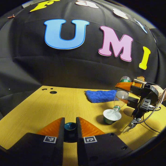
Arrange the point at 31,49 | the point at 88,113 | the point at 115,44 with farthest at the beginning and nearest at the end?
the point at 115,44 → the point at 31,49 → the point at 88,113

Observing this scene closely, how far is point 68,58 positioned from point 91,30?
0.11 m

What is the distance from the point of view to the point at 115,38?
166 mm

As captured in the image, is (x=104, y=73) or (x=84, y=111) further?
(x=104, y=73)

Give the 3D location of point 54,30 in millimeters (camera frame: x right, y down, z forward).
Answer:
(-64, -156, 131)

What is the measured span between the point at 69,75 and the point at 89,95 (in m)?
0.08

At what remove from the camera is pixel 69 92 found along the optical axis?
18.6 centimetres

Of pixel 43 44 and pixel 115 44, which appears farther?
pixel 115 44

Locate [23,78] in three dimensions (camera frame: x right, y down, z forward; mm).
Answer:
(-170, -17, 161)

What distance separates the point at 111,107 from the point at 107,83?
10.2 centimetres

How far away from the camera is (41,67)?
0.553ft

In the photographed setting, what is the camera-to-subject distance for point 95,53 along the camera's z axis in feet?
0.58

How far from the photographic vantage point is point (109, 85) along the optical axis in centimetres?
22.9

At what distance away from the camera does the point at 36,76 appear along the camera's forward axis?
0.18 metres

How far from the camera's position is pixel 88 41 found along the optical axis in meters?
0.16

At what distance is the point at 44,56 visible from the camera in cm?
15.7

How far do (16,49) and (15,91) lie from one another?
0.14 meters

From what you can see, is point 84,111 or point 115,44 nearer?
point 84,111

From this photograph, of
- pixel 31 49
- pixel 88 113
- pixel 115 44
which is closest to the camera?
pixel 88 113

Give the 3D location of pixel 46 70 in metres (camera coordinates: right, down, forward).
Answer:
(-0.096, -0.040, 0.175)

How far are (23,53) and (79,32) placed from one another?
165 millimetres

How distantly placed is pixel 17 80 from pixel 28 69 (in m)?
0.05

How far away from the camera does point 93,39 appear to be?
16.0cm
